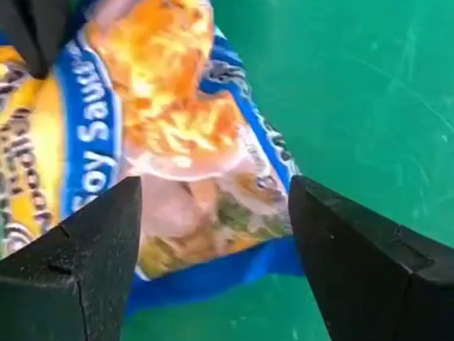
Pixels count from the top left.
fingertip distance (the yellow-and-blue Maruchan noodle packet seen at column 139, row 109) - 44 mm.
